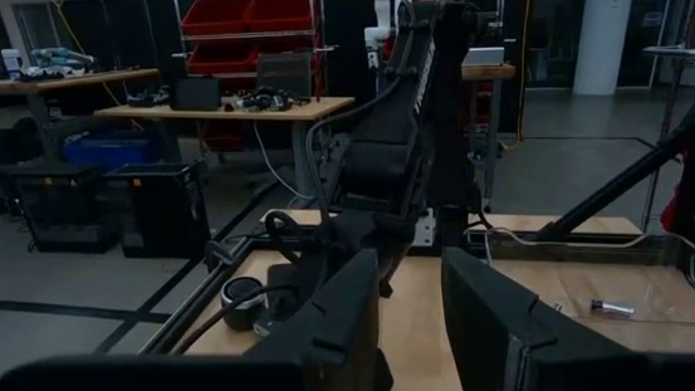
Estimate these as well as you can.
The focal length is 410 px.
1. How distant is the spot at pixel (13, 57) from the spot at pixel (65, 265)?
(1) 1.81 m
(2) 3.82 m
(1) 1.81 m
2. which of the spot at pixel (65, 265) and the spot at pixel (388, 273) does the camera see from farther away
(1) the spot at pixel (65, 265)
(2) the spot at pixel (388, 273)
(1) the spot at pixel (65, 265)
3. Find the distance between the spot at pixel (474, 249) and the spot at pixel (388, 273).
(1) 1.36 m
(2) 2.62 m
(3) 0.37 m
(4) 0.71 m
(3) 0.37 m
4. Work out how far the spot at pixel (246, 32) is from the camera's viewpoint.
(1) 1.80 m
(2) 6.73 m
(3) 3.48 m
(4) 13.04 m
(3) 3.48 m
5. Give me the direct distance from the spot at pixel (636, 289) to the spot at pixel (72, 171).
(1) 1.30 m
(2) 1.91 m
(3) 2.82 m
(3) 2.82 m
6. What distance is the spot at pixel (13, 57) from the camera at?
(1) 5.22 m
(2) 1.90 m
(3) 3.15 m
(3) 3.15 m
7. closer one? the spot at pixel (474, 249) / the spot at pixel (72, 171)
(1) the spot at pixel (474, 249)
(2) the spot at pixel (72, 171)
(1) the spot at pixel (474, 249)
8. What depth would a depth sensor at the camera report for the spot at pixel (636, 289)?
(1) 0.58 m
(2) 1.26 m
(1) 0.58 m
